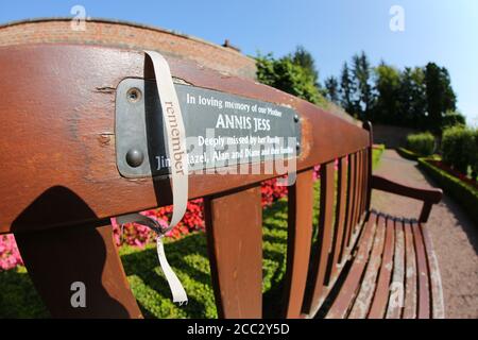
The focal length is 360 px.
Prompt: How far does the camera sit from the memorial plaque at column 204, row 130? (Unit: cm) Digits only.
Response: 29.7

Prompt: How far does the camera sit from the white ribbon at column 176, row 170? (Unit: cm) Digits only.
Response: 26.3

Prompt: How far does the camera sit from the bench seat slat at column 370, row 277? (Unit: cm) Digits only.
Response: 90.1

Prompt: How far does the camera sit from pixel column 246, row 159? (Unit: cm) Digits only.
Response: 34.6

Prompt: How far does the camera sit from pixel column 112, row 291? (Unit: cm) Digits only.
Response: 28.7

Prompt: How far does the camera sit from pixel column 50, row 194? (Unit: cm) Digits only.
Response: 23.4

